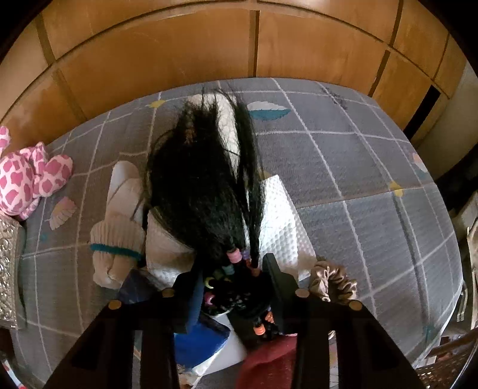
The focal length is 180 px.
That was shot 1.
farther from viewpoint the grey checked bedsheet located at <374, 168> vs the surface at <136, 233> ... the grey checked bedsheet located at <374, 168>
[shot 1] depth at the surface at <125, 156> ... 20.6cm
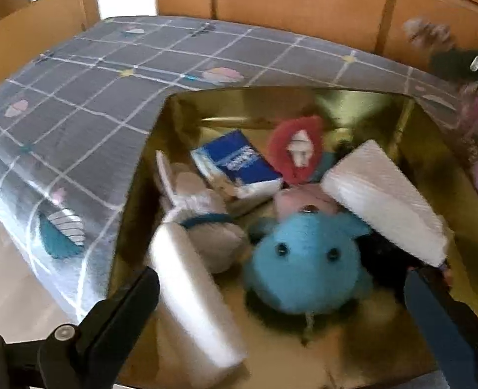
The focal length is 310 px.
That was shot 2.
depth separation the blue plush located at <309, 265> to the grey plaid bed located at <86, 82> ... 28.4cm
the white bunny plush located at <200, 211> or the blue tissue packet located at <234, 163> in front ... the white bunny plush
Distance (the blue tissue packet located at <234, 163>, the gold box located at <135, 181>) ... 8.7cm
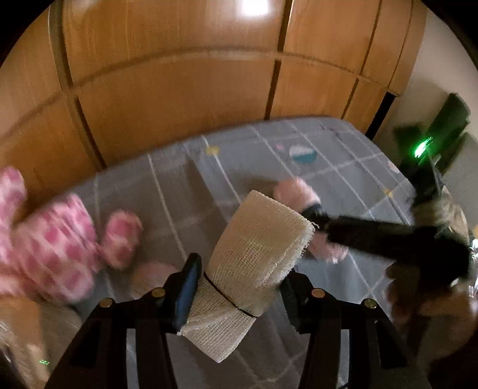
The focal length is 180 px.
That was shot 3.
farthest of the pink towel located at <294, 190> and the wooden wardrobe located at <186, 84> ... the wooden wardrobe
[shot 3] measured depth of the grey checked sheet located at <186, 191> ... 24.6cm
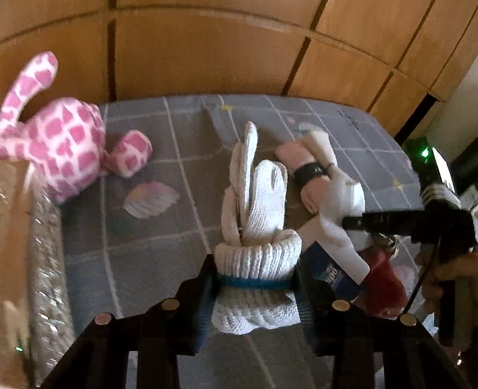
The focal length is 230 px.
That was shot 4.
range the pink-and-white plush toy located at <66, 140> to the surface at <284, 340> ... 27.4cm
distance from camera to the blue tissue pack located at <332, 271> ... 20.5cm
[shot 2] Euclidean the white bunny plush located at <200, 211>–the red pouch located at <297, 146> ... 9.2cm
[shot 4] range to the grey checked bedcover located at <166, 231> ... 24.0cm
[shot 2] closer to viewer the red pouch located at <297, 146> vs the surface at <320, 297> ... the surface at <320, 297>
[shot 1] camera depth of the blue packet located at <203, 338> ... 8.1cm
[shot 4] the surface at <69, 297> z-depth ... 16.4cm
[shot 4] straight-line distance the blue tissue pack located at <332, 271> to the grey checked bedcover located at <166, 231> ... 17.6cm
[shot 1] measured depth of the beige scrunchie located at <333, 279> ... 13.5cm
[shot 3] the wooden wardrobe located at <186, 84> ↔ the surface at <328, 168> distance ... 30.7cm
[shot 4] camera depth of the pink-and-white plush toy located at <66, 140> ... 15.4cm
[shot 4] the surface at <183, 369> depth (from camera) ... 15.7cm
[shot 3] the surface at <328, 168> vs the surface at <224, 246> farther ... the surface at <328, 168>
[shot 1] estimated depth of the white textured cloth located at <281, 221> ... 13.2cm
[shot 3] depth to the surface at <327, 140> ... 36.9cm
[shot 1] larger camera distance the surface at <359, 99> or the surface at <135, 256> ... the surface at <359, 99>
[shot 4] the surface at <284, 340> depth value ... 19.3cm
